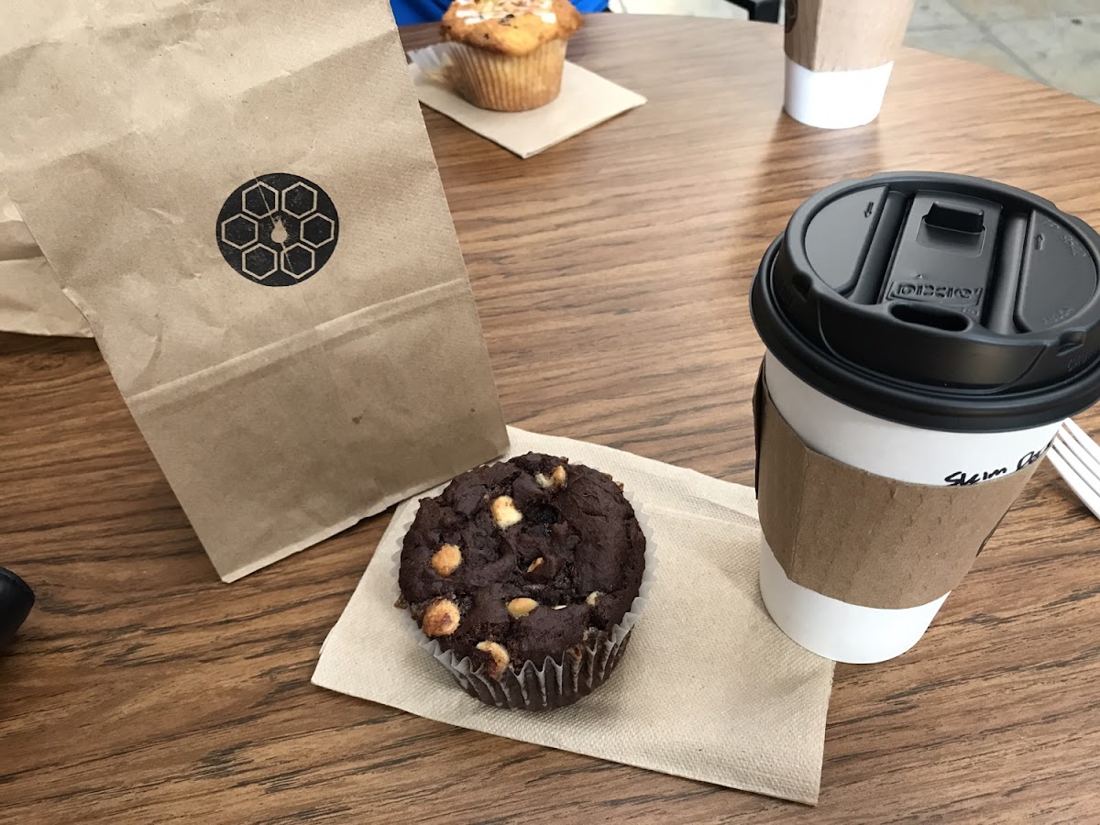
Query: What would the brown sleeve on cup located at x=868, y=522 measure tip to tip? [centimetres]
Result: Probably 7.2 cm.
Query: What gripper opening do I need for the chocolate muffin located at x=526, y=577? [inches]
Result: Somewhere near 3.4 in.
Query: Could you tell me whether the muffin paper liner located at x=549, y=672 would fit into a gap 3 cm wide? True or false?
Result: False
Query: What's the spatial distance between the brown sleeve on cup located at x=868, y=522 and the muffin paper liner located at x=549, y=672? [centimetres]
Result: They're about 11.7 cm apart.
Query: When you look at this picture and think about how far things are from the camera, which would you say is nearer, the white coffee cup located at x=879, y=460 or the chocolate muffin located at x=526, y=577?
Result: The white coffee cup sits closer.
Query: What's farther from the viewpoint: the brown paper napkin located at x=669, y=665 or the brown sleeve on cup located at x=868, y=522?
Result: The brown paper napkin sits farther back.
